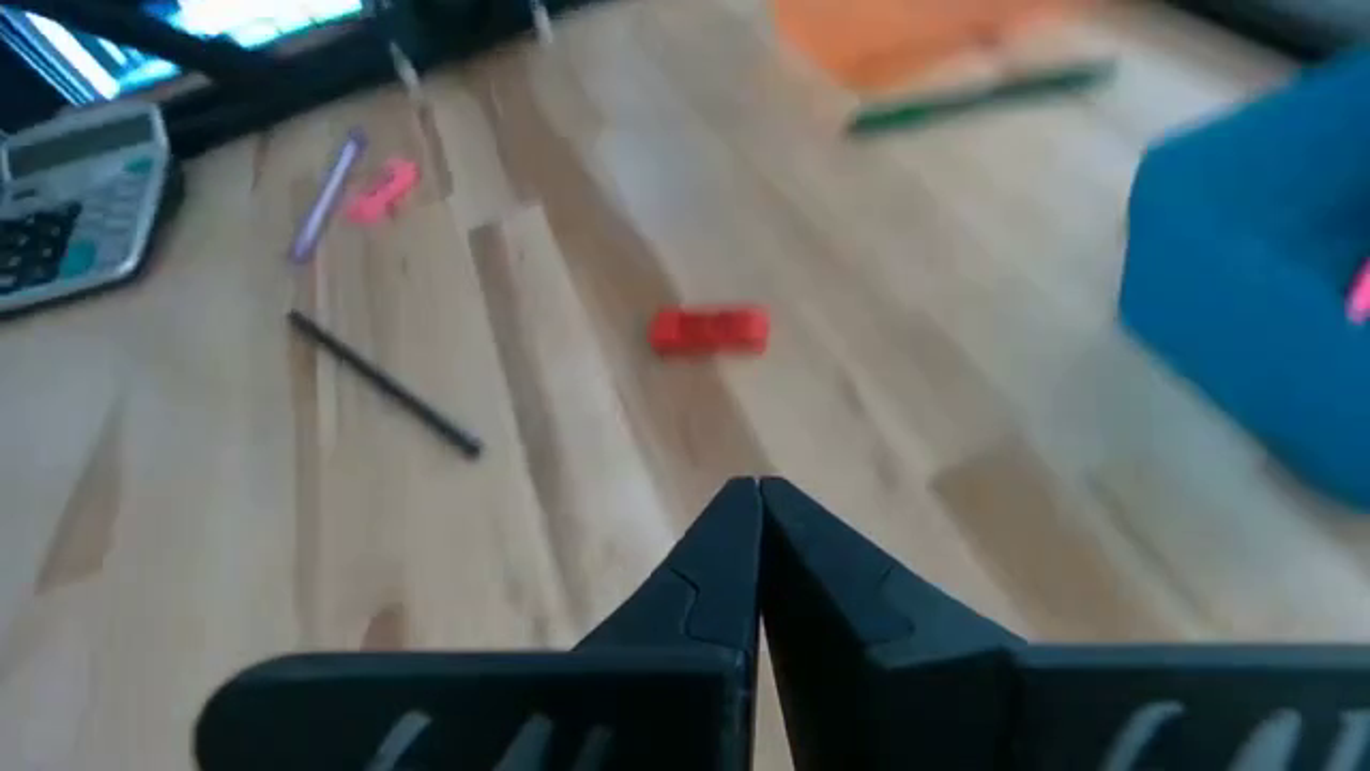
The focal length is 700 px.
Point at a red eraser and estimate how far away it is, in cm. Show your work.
Location: (692, 330)
Opposite edges: (651, 330), (767, 330)
Size in pixels = 767 - 651 = 116 px
True size ~ 5.0 cm
Depth = focal length * true size / size in pixels = 700 * 5.0 / 116 = 30.2 cm
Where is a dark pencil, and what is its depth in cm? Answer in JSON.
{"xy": [307, 328], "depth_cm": 35.1}
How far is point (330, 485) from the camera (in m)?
0.289
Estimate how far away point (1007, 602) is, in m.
0.210
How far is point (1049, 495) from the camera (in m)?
0.228
